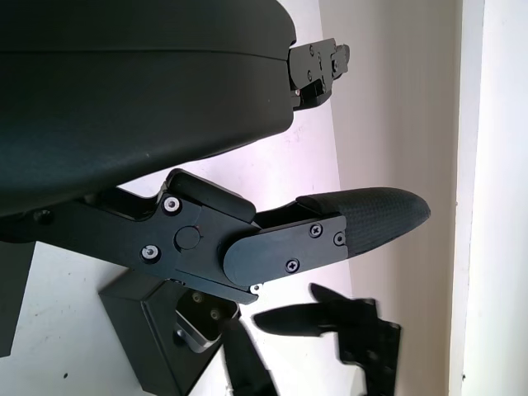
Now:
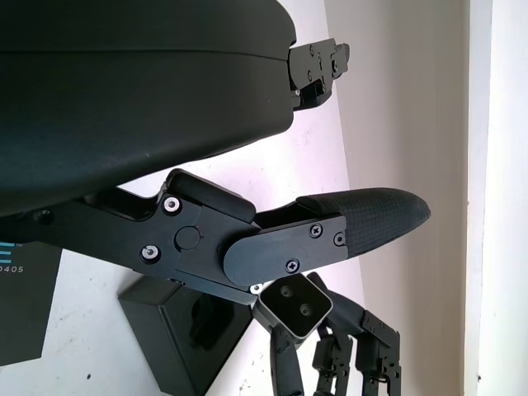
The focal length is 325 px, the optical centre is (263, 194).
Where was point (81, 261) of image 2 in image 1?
[59, 255]
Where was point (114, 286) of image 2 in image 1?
[94, 281]
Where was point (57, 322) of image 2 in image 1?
[31, 319]
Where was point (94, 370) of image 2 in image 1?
[71, 369]
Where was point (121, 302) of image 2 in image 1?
[102, 298]
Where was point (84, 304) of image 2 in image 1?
[62, 300]
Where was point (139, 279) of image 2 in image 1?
[122, 274]
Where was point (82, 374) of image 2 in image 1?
[58, 373]
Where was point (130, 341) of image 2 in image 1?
[111, 339]
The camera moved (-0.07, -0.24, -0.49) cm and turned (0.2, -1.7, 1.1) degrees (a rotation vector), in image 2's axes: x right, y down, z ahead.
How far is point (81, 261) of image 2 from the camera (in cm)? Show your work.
Same point in image 1: (59, 255)
Lens distortion: small
Without the rotation = (59, 255) rotated by (-0.2, 1.7, -1.1) degrees = (73, 259)
Shift in x = 73 - 81 = -8 px, too small to triangulate
Depth by eye: about 14.2 cm
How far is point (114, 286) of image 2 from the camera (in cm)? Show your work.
Same point in image 1: (94, 281)
Lens distortion: small
Without the rotation = (94, 281) rotated by (-0.2, 1.7, -1.1) degrees = (108, 284)
Shift in x = 108 - 114 = -6 px, too small to triangulate
Depth by eye: about 15.6 cm
